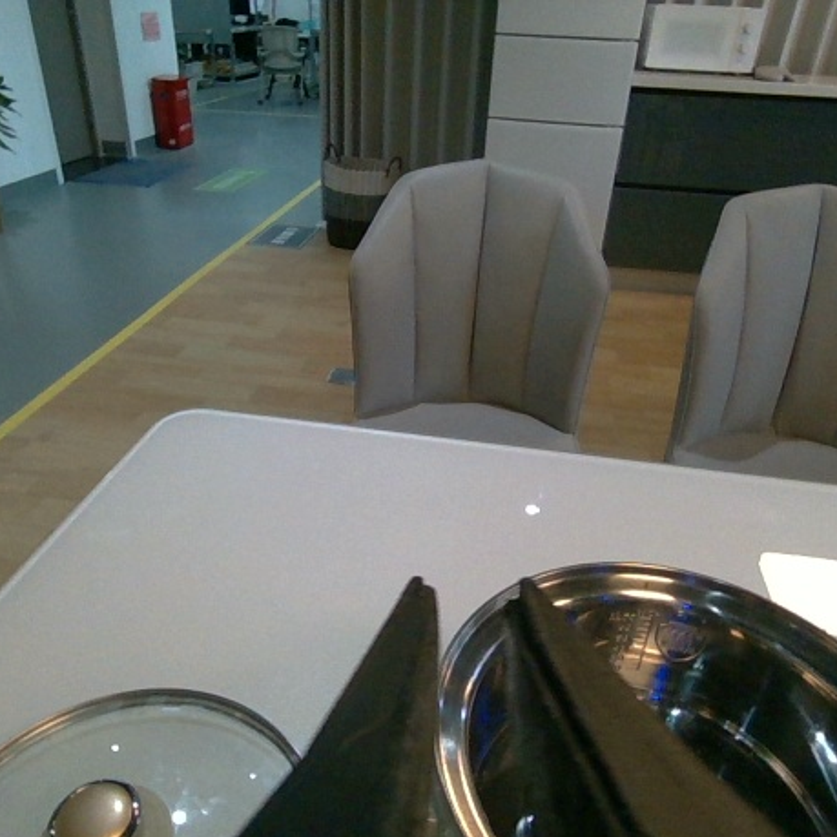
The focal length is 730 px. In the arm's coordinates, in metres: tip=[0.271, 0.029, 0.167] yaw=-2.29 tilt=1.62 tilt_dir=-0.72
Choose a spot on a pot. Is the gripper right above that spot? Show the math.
Pot: pixel (777, 706)
Spot straight below the gripper: below the picture
Error right in the picture ~ 0.200 m
Error up in the picture ~ 0.199 m
Picture right, in the arm's axes = (cos(yaw), sin(yaw)) = (cos(-2.29), sin(-2.29)) = (-0.659, -0.752)
Picture up, in the arm's axes = (-sin(yaw), cos(yaw)) = (0.752, -0.659)
Move = error right * picture right + error up * picture up = 0.200 * (-0.659, -0.752) + 0.199 * (0.752, -0.659) = (0.018, -0.282) m
Target = tip + move = (0.271, 0.029) + (0.018, -0.282) = (0.289, -0.253) m
Distance to move = sqrt(0.018**2 + (-0.282)**2) = 0.283 m
Lined up (within 0.02 m)? 0.283 >= 0.02, so no
